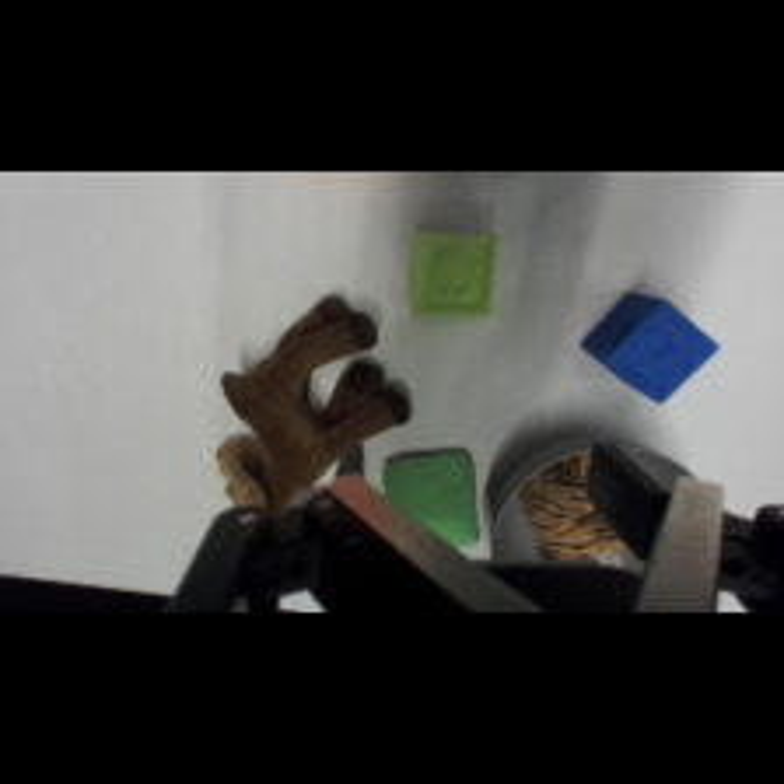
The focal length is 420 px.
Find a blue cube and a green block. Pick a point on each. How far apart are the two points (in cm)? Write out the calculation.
Blue cube: at (649, 344), depth ≈ 29.8 cm
Green block: at (453, 274), depth ≈ 29.3 cm
Gap in the image plane ≈ 14.7 cm
Depth gap = 29.8 − 29.3 = 0.5 cm
Total distance = √(gap in the image plane² + depth gap²) = √(14.7² + 0.5²) = 14.7 cm
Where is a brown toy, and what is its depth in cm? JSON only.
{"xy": [295, 446], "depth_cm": 33.6}
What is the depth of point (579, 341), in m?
0.350
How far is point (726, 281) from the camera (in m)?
0.332
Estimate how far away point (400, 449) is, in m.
0.388
